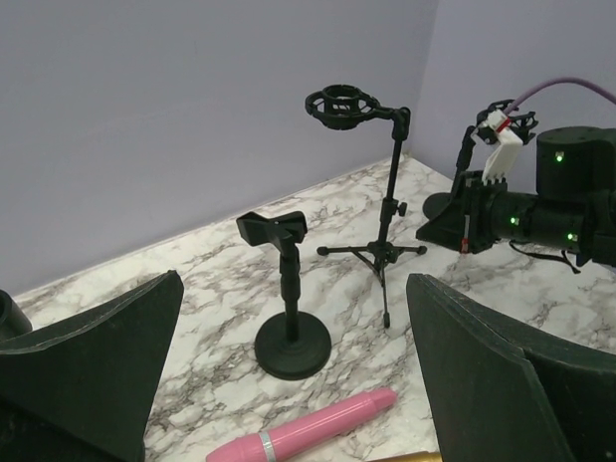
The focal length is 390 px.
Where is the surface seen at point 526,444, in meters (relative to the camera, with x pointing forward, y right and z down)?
(0.070, 0.040, 0.039)

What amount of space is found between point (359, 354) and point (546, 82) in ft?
1.948

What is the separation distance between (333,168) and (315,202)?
0.118 m

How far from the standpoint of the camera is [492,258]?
2.318 ft

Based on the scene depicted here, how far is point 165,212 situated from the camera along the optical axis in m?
0.717

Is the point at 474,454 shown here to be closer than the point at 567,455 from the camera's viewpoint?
No

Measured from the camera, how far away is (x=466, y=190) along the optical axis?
46.7 centimetres

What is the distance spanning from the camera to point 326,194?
0.865 m

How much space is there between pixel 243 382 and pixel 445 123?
0.738 metres

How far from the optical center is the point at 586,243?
38.7cm

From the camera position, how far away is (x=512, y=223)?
0.434 m

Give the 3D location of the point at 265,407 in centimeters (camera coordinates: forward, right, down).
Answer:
(49.0, -5.4, 22.4)

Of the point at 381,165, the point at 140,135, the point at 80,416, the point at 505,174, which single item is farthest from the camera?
the point at 381,165

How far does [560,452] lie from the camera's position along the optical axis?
6.3cm

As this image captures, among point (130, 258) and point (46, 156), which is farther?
point (130, 258)

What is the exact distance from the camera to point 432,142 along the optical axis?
97.4 cm

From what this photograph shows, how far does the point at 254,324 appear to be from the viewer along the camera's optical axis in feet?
1.937

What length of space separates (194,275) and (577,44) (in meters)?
0.758

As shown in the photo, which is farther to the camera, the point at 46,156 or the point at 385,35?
the point at 385,35

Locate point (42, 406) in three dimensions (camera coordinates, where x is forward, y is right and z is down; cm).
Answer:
(7.2, -4.9, 3.3)

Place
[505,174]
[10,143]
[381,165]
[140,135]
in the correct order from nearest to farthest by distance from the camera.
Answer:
1. [505,174]
2. [10,143]
3. [140,135]
4. [381,165]

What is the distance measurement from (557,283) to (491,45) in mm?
476

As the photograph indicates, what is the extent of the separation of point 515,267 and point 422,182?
11.77 inches
